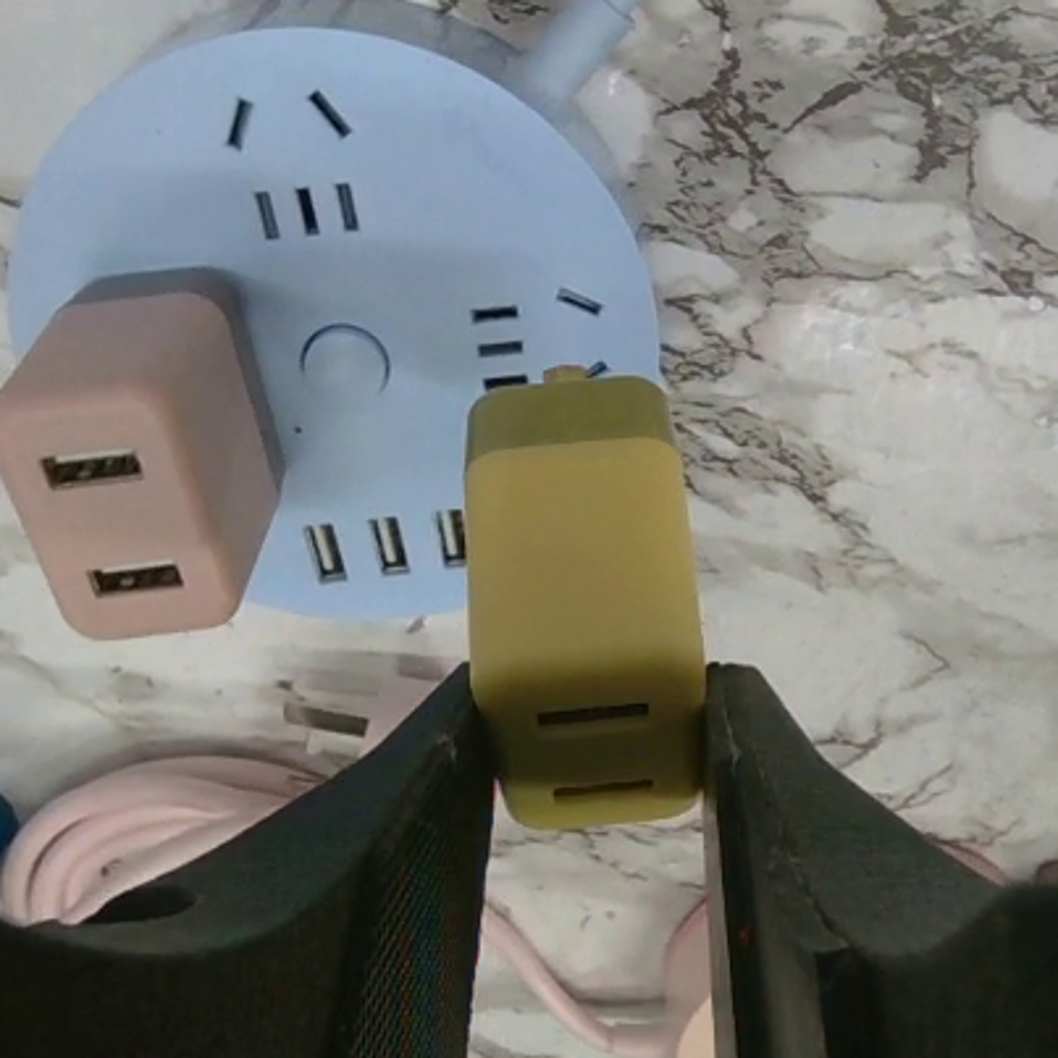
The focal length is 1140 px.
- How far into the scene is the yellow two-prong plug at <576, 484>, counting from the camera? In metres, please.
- 0.135 metres.
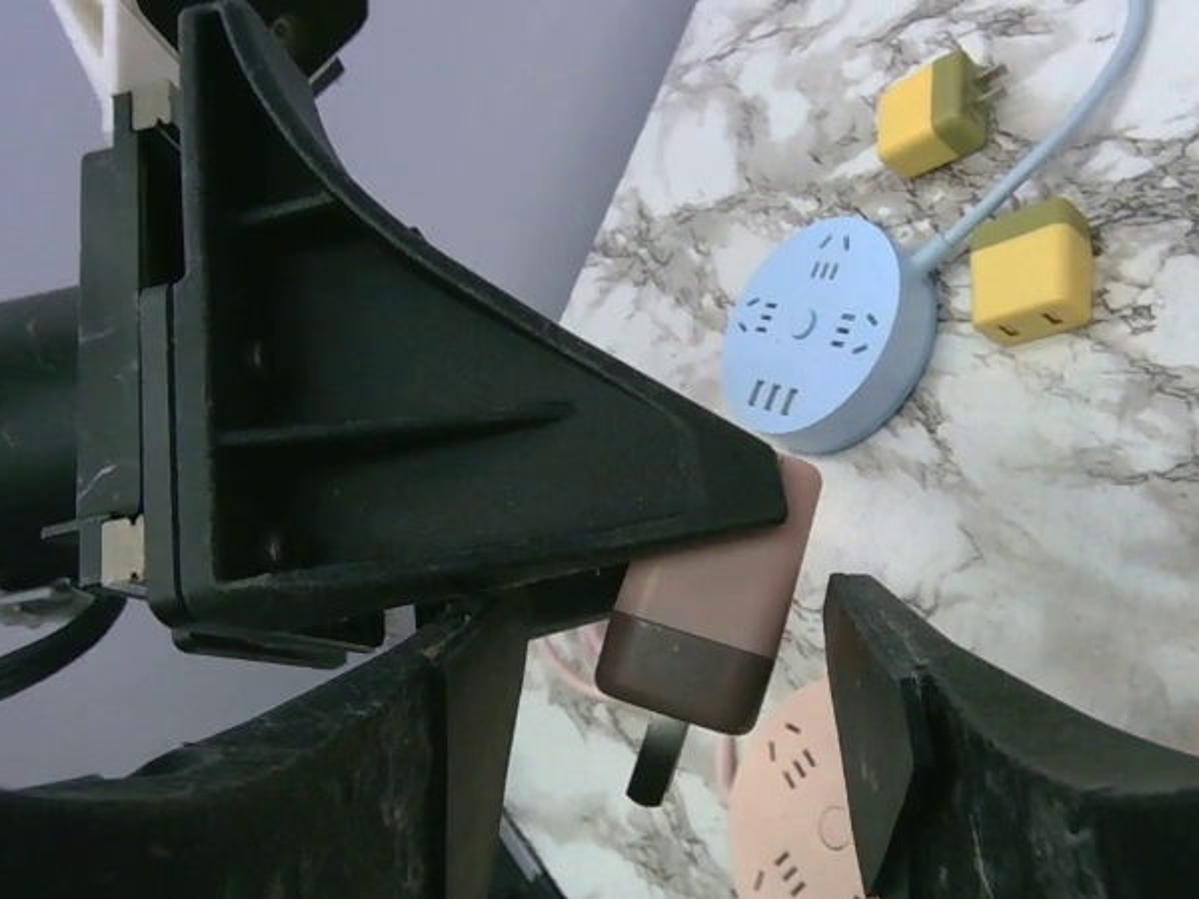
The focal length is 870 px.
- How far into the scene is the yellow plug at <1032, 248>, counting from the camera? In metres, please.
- 0.325 metres.
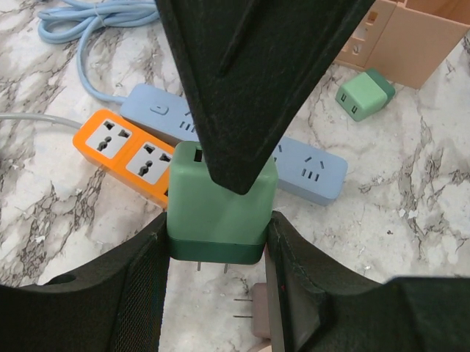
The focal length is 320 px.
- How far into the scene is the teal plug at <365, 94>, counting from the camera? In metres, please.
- 0.332 metres.
